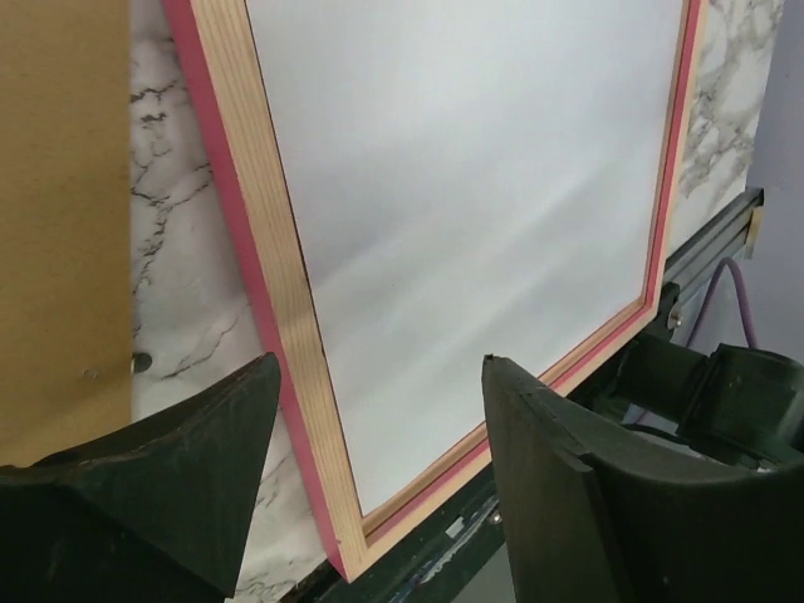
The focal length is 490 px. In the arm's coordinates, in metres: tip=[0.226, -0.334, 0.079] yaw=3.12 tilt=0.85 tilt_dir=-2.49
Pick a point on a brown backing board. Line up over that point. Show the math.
Brown backing board: pixel (65, 294)
Going straight down, the gripper lands at: (304, 323)
Gap right in the image ≈ -0.068 m
Gap up in the image ≈ 0.024 m
Image right, in the arm's axes = (cos(yaw), sin(yaw)) = (cos(3.12), sin(3.12)) = (-1.000, 0.022)
Image up, in the arm's axes = (-sin(yaw), cos(yaw)) = (-0.022, -1.000)
Move = gap right × image right + gap up × image up = -0.068 × (-1.000, 0.022) + 0.024 × (-0.022, -1.000) = (0.067, -0.025) m
Goal = tip + move = (0.226, -0.334) + (0.067, -0.025) = (0.293, -0.359) m
Length of the move = √(0.067² + (-0.025)²) = 0.072 m
Lined up before the move (within 0.02 m)? 0.072 ≥ 0.02, so no
